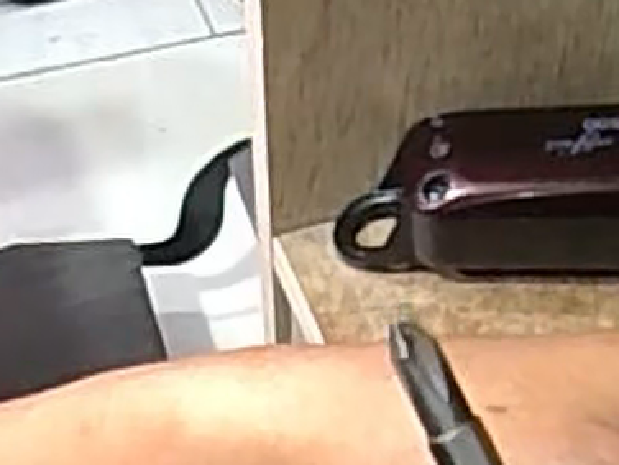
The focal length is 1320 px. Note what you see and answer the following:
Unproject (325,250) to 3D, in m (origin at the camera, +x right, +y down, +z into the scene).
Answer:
(0.004, 0.005, 0.345)

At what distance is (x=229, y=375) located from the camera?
26.1 centimetres

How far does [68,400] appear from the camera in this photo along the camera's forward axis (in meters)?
0.281

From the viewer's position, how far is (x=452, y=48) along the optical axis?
1.061ft

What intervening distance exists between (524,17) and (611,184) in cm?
4.9

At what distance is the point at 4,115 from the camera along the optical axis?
1.759 metres

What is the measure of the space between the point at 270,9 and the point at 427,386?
165mm

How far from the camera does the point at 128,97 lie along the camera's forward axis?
1.764 meters

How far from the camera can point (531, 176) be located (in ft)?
1.019

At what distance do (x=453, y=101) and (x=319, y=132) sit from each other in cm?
3.6

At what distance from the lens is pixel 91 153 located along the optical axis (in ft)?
5.510

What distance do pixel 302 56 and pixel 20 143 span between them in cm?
144.4

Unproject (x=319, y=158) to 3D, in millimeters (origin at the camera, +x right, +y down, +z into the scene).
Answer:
(3, -19, 335)

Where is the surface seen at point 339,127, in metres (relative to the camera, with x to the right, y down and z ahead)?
(0.007, -0.026, 0.329)

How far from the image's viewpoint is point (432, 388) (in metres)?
0.144

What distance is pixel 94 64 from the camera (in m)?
1.826
